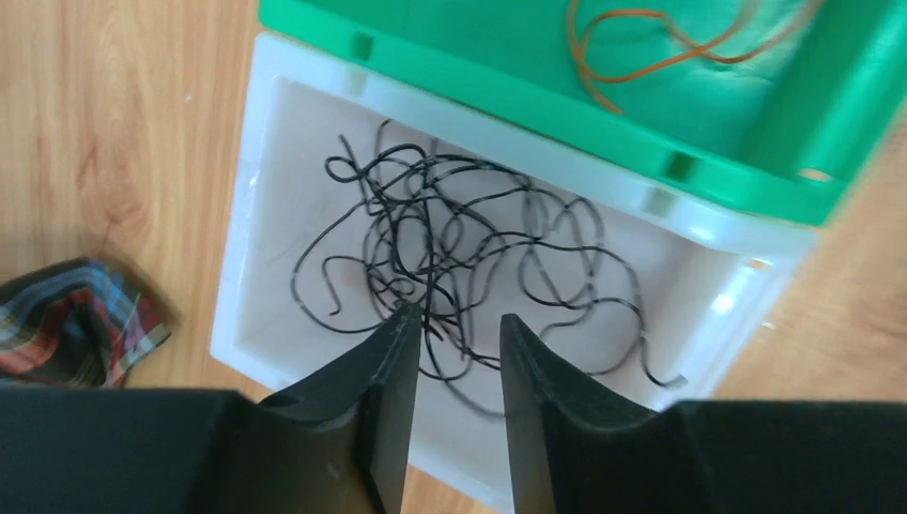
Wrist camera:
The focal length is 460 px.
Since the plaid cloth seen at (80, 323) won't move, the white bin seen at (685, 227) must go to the left in the image to meet it.
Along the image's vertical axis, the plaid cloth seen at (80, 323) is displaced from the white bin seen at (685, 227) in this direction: down.
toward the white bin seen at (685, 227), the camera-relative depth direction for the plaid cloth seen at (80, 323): closer
